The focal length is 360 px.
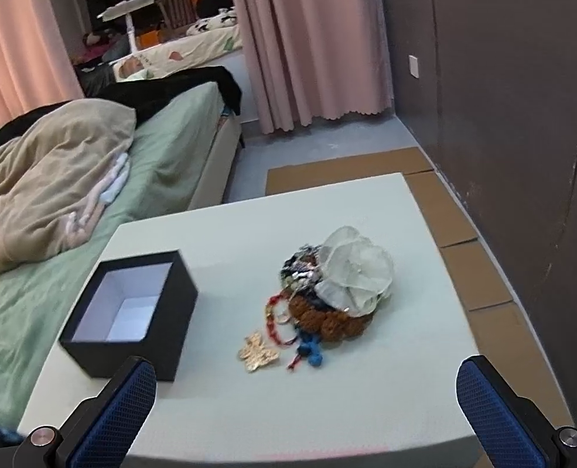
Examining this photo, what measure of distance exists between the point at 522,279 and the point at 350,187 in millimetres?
571

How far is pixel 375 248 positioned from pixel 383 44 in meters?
1.666

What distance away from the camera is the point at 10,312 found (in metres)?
0.429

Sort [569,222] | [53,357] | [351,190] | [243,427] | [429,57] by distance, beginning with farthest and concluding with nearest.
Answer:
[429,57] > [569,222] > [351,190] > [53,357] > [243,427]

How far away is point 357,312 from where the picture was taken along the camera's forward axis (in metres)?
0.278

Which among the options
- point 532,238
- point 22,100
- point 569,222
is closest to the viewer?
point 569,222

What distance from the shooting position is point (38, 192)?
61.4 cm

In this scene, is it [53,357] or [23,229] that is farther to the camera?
[23,229]

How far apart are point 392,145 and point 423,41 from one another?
533mm

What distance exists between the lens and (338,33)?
155.7cm

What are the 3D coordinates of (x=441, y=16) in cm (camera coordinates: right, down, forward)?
(47.1, -69.6, 91.3)

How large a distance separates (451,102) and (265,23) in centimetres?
95.7

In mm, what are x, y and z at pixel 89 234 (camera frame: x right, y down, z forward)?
(-338, -4, 549)

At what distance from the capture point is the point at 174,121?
3.335ft

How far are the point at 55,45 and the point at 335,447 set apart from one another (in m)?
2.260

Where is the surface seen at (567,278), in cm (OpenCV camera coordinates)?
(53.7, 7.7, 53.9)

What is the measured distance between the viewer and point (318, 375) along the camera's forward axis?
266mm

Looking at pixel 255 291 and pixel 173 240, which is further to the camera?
pixel 173 240

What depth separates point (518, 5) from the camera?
0.509 metres

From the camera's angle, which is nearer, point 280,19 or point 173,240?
point 173,240

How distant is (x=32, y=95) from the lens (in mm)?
1691

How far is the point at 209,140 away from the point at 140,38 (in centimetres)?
124.4

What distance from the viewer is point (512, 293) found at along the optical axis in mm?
781
